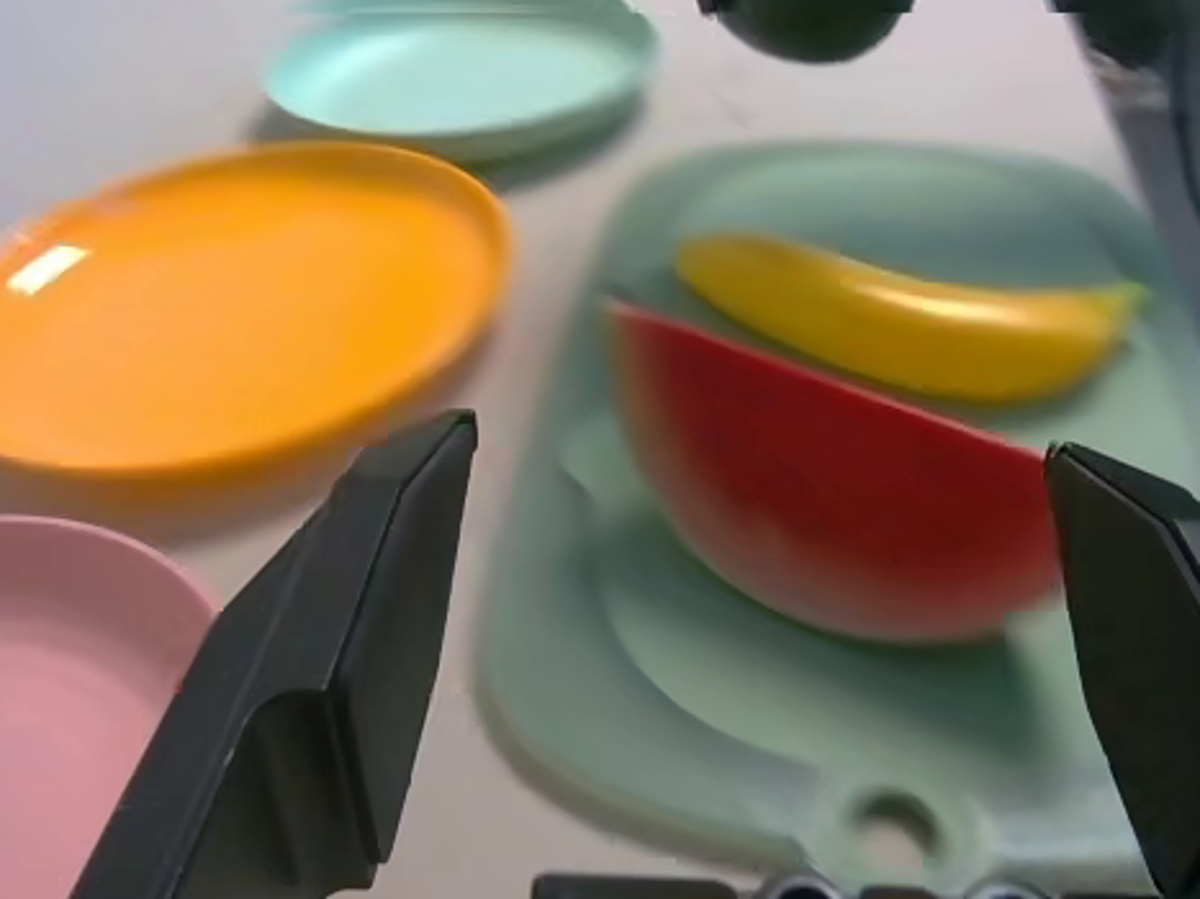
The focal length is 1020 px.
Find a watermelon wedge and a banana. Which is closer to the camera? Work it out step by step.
Watermelon wedge: at (877, 520), depth ≈ 23.0 cm
Banana: at (998, 348), depth ≈ 32.1 cm
Depths: 23.0 < 32.1
Closer: watermelon wedge
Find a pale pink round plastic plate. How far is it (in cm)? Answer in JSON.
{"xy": [21, 643], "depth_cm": 25.7}
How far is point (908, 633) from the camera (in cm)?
23.9
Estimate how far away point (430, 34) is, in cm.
57.0
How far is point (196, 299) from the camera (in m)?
0.38
